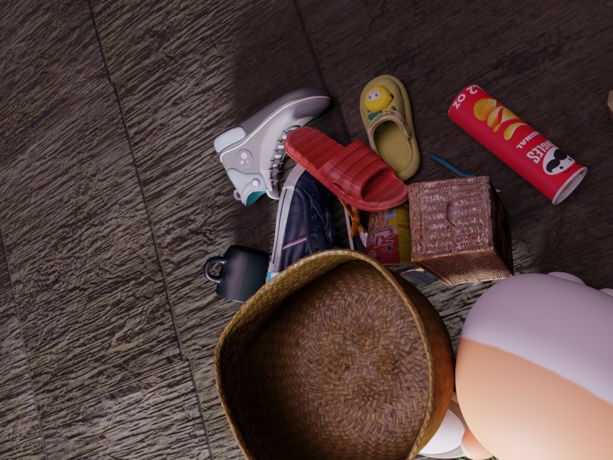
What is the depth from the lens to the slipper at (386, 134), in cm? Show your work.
Opposite edges: (380, 75), (401, 179)
Physical span across the line of sight ≈ 18.2 cm
Span in the image = sqrt((401 - 380)^2 + (179 - 75)^2) = 106 px
Focal length ≈ 590 px
Depth = focal length * physical span / span in the image = 590 * 18.2 / 106 = 101.3 cm
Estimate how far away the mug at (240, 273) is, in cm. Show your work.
Opposite edges: (203, 272), (267, 272)
Physical span across the line of sight ≈ 12.0 cm
Span in the image = 267 - 203 = 64 px
Depth = focal length * physical span / span in the image = 590 * 12.0 / 64 = 110.6 cm
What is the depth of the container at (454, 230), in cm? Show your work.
Opposite edges: (460, 178), (460, 284)
Physical span across the line of sight ≈ 15.6 cm
Span in the image = 284 - 178 = 106 px
Depth = focal length * physical span / span in the image = 590 * 15.6 / 106 = 86.8 cm
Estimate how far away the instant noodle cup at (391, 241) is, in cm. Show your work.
Opposite edges: (400, 205), (400, 272)
Physical span across the line of sight ≈ 11.2 cm
Span in the image = 272 - 205 = 67 px
Depth = focal length * physical span / span in the image = 590 * 11.2 / 67 = 98.6 cm
